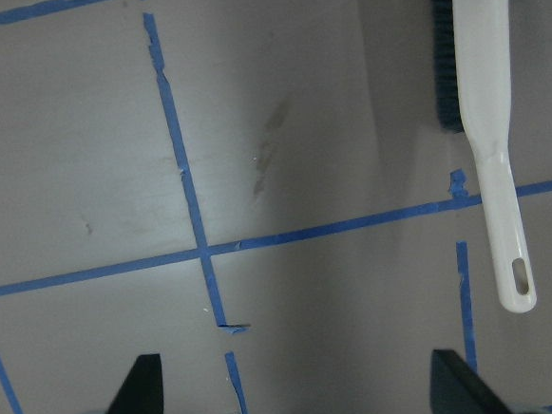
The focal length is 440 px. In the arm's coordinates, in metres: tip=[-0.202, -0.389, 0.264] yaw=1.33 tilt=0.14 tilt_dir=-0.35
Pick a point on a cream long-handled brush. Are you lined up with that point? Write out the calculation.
Cream long-handled brush: at (470, 19)
Where the gripper would land: (278, 200)
Error right in the image ≈ 0.136 m
Error up in the image ≈ 0.143 m
Image right, in the arm's axes = (cos(yaw), sin(yaw)) = (cos(1.33), sin(1.33)) = (0.238, 0.971)
Image up, in the arm's axes = (-sin(yaw), cos(yaw)) = (-0.971, 0.238)
Move = error right × image right + error up × image up = 0.136 × (0.238, 0.971) + 0.143 × (-0.971, 0.238) = (-0.106, 0.166) m
Target = tip + move = (-0.202, -0.389) + (-0.106, 0.166) = (-0.308, -0.223) m
Distance to move = √((-0.106)² + 0.166²) = 0.197 m
Lined up (within 0.02 m)? 0.197 ≥ 0.02, so no
